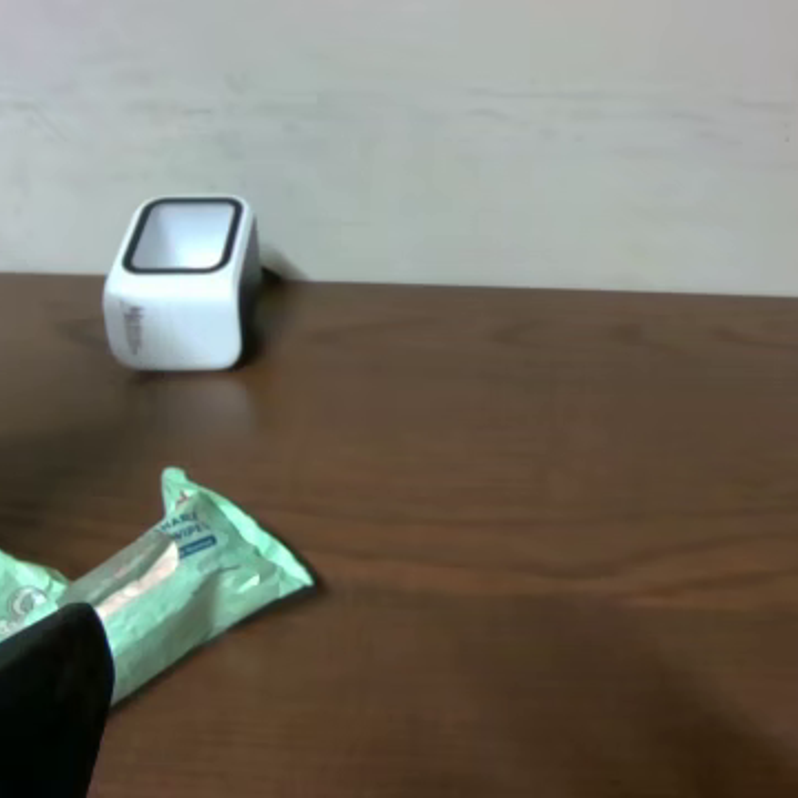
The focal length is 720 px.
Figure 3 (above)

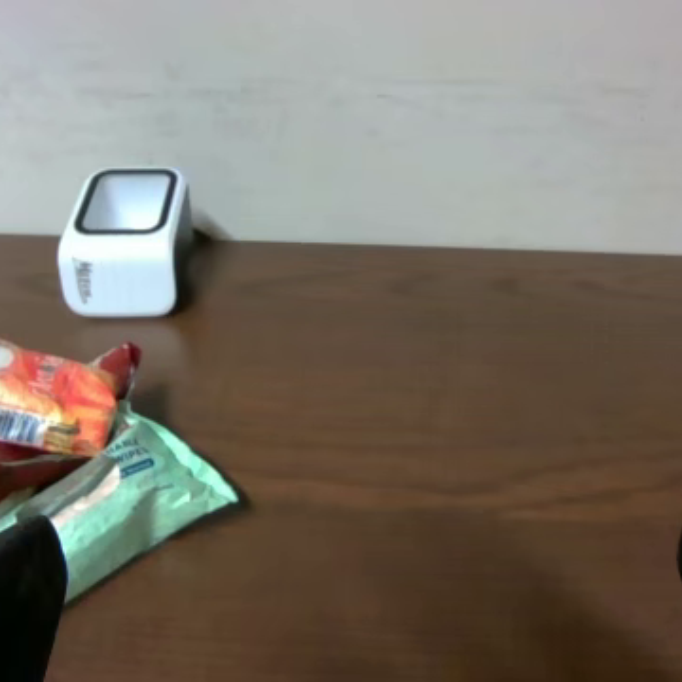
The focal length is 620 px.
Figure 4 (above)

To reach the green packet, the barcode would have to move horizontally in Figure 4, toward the right.
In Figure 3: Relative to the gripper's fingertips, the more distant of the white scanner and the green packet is the white scanner.
